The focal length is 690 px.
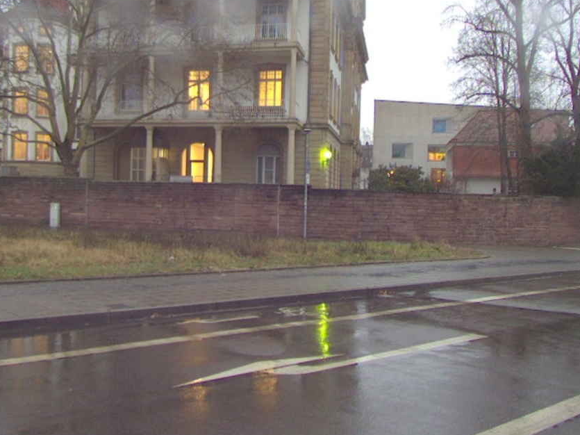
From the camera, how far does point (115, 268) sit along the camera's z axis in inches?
526

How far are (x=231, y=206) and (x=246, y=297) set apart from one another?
1959cm

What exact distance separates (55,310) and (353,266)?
9632 mm

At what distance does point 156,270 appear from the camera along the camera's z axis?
13807mm

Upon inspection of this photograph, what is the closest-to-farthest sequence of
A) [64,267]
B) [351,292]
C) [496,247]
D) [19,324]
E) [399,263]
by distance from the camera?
[19,324] → [64,267] → [351,292] → [399,263] → [496,247]

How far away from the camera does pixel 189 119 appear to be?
41.3 m

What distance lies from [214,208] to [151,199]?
305cm

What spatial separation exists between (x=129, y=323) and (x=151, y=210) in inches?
890

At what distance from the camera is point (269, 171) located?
44211 mm

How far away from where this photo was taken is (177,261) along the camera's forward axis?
15384 millimetres

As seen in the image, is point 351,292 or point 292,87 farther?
point 292,87

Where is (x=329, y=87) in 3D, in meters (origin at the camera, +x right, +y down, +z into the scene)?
(2.40, -7.80, 43.46)

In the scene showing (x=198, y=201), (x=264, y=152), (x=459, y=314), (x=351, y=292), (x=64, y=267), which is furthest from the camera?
(x=264, y=152)

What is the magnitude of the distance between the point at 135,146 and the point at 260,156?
808 cm

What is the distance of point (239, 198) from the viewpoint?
101ft

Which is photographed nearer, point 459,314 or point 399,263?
point 459,314

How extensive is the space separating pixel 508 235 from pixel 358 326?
25024 millimetres

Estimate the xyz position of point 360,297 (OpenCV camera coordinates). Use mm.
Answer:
(1346, 1485, 13693)

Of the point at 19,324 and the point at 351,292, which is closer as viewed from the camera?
the point at 19,324

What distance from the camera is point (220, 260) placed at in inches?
652

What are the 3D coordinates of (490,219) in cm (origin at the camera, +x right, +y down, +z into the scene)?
(893, 8, 3248)

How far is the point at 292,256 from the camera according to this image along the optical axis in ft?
60.3

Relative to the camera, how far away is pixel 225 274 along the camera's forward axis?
1452 centimetres
